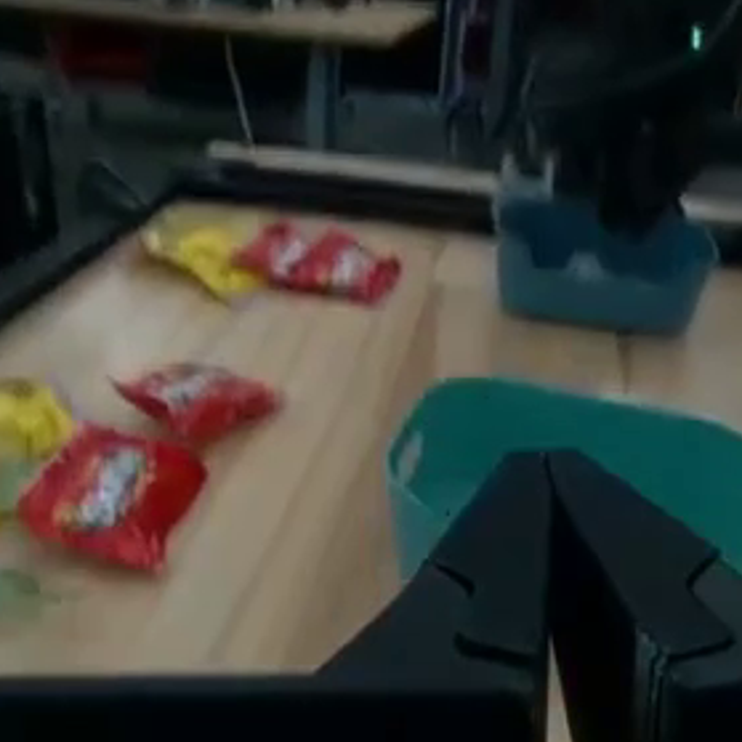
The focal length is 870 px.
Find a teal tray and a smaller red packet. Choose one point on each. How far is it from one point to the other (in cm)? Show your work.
Teal tray: pixel (695, 466), depth ≈ 39.3 cm
Smaller red packet: pixel (105, 506), depth ≈ 36.7 cm
Offset across the image ≈ 26.0 cm
Depth offset = 39.3 − 36.7 = 2.6 cm
Straight-line distance = √(offset across the image² + depth offset²) = √(26.0² + 2.6²) = 26.1 cm
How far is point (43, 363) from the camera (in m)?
0.503
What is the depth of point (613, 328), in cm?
60.4
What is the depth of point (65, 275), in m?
0.603
